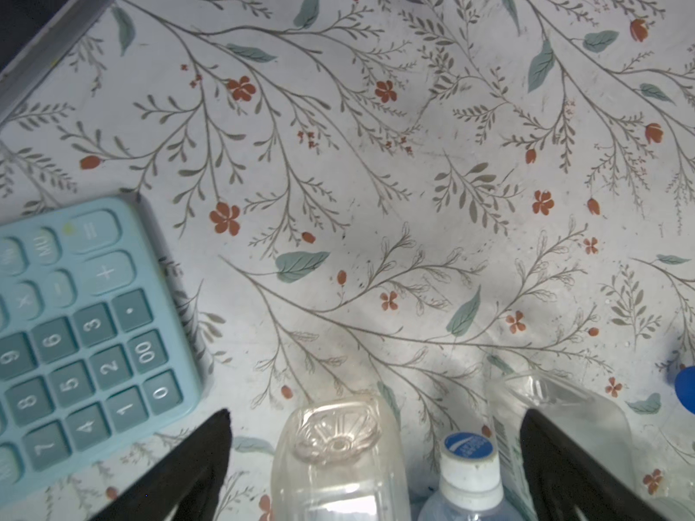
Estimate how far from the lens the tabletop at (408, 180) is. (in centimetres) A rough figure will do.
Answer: Looks like 19 cm.
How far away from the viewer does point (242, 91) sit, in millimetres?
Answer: 188 mm or so.
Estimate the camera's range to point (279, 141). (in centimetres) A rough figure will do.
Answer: Point (279, 141) sits about 19 cm away.
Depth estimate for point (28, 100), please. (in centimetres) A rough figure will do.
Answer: I'd say 18 cm.
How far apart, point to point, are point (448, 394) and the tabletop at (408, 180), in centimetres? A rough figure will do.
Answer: 13 cm
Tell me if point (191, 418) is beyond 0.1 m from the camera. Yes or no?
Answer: Yes
